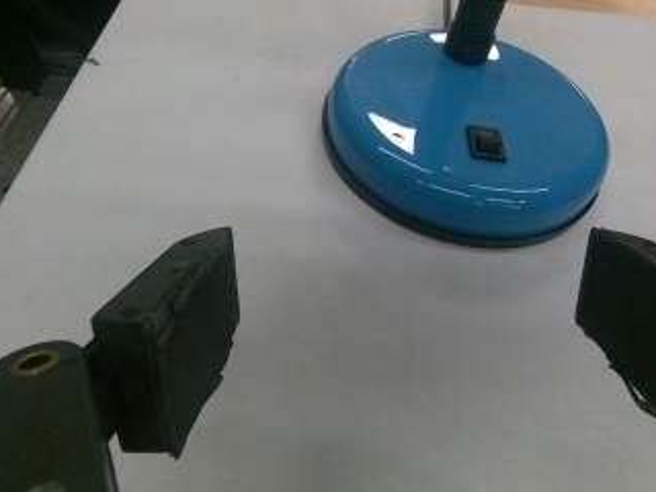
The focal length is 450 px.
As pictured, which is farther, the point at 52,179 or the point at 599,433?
the point at 52,179

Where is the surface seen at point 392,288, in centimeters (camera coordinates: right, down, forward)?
(2.5, 1.6, 17.1)

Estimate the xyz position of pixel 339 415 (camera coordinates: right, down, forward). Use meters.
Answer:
(0.004, 0.054, 0.141)

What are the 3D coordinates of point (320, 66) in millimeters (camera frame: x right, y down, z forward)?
(-4, -104, 260)

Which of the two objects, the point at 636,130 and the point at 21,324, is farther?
the point at 636,130

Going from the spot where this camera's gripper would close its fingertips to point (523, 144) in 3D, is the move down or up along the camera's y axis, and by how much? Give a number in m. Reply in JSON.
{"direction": "up", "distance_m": 0.048}

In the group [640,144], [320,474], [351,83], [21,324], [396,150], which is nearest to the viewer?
[320,474]

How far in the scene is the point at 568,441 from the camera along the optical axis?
13.9 centimetres

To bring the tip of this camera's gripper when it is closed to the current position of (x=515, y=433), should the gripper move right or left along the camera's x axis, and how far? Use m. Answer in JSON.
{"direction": "right", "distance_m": 0.042}

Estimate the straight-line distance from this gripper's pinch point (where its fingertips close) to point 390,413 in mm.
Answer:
61

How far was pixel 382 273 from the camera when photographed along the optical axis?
0.175 meters

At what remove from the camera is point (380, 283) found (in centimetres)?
17.2

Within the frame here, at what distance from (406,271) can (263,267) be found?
0.184 ft

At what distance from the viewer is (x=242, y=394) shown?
143 mm

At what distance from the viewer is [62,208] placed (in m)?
0.184

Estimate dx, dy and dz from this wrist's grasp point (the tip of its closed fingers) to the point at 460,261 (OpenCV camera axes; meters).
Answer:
(0.036, 0.004, 0.070)

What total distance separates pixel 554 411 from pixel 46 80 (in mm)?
1612

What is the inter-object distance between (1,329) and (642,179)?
289 millimetres

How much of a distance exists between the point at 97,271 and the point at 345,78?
136 mm

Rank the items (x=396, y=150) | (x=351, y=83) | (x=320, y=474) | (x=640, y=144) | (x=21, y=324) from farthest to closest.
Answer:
(x=640, y=144) > (x=351, y=83) > (x=396, y=150) > (x=21, y=324) > (x=320, y=474)

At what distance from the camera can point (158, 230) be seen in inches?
7.10

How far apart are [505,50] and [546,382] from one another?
7.20 inches

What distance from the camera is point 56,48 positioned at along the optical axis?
1.392 m

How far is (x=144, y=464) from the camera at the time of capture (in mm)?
130

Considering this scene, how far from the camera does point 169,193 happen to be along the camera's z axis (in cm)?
19.2

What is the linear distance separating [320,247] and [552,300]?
0.314 feet
